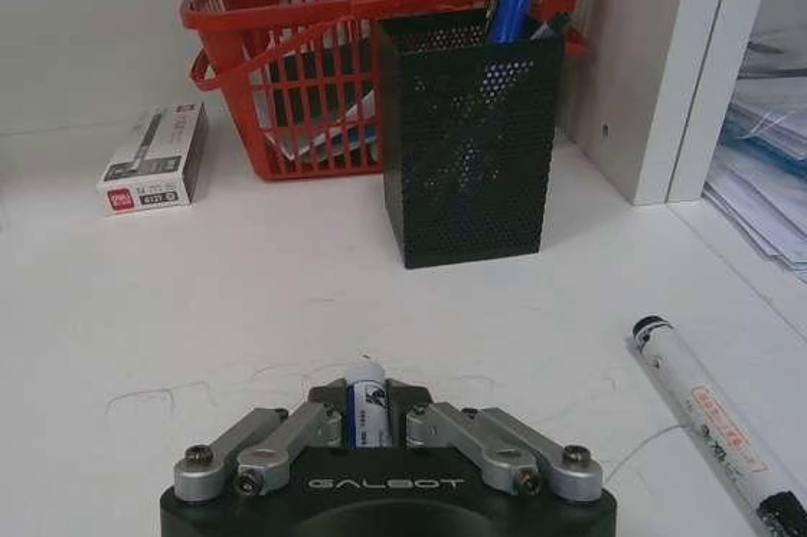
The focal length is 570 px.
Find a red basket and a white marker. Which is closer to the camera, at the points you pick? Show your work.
Red basket: at (290, 48), depth ≈ 31.8 cm
White marker: at (757, 474), depth ≈ 17.5 cm
Comparison: 17.5 < 31.8
Answer: white marker
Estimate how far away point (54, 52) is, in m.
0.489
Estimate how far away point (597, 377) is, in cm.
22.5
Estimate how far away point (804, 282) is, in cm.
25.8
